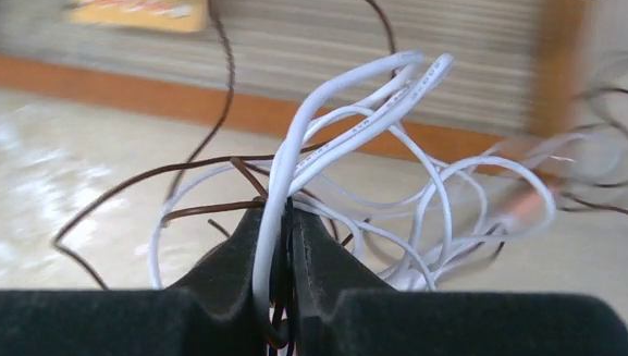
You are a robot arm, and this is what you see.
the depth at the spot at pixel (329, 58)? -> ~11.0 inches
Let me know the depth of the spot at pixel (7, 150). -> ~11.3 inches
What's the z-distance of the spot at pixel (441, 89) from the camera? -> ~10.8 inches
Give me the range from the camera to the spot at pixel (311, 50). -> ~11.0 inches
Measure the spot at pixel (33, 60) to the spot at pixel (441, 89), straight line. -> ~9.5 inches
How far is the spot at pixel (454, 64) from me, looking through this camera? -> ~10.8 inches
For this image, determine the depth of the spot at pixel (33, 60). -> ~10.5 inches
